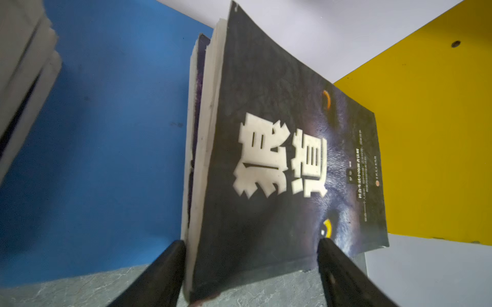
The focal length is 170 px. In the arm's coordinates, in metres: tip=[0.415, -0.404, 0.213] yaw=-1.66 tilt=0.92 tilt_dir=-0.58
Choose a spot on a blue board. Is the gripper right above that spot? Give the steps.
Blue board: pixel (91, 190)
Where the gripper would land: (243, 249)
Gap right in the picture ≈ -0.079 m
Gap up in the picture ≈ 0.031 m
Picture right, in the arm's axes = (cos(yaw), sin(yaw)) = (cos(-1.66), sin(-1.66)) = (-0.089, -0.996)
Picture up, in the arm's axes = (-sin(yaw), cos(yaw)) = (0.996, -0.089)
Move = gap right * picture right + gap up * picture up = -0.079 * (-0.089, -0.996) + 0.031 * (0.996, -0.089) = (0.038, 0.076) m
New position = tip + move = (0.415, -0.404) + (0.038, 0.076) = (0.453, -0.328) m
Distance to move = sqrt(0.038^2 + 0.076^2) = 0.085 m
Lined up (within 0.02 m)? 0.085 >= 0.02, so no
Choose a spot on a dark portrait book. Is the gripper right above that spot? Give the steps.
Dark portrait book: pixel (284, 187)
Where the gripper would land: (243, 249)
Gap right in the picture ≈ 0.030 m
Gap up in the picture ≈ 0.034 m
Picture right, in the arm's axes = (cos(yaw), sin(yaw)) = (cos(-1.66), sin(-1.66)) = (-0.089, -0.996)
Picture up, in the arm's axes = (-sin(yaw), cos(yaw)) = (0.996, -0.089)
Move = gap right * picture right + gap up * picture up = 0.030 * (-0.089, -0.996) + 0.034 * (0.996, -0.089) = (0.031, -0.033) m
New position = tip + move = (0.415, -0.404) + (0.031, -0.033) = (0.446, -0.437) m
Distance to move = sqrt(0.031^2 + (-0.033)^2) = 0.045 m
Lined up (within 0.02 m)? 0.045 >= 0.02, so no
